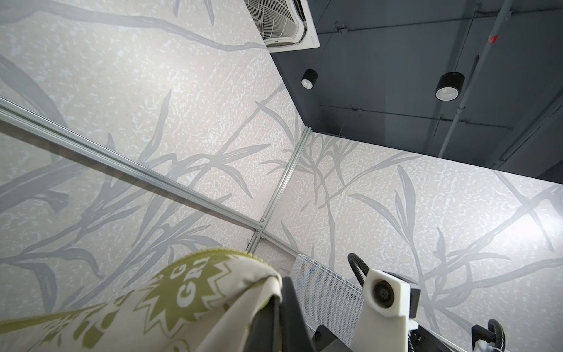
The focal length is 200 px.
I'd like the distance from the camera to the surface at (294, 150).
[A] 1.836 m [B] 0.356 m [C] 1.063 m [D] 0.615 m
[C]
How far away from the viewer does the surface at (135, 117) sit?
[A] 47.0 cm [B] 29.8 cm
[A]
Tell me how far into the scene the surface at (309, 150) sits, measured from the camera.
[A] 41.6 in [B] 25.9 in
[A]
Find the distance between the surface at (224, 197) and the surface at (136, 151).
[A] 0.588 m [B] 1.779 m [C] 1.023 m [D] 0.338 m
[D]
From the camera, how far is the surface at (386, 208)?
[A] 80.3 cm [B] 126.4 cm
[A]
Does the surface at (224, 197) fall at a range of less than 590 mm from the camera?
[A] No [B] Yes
[A]
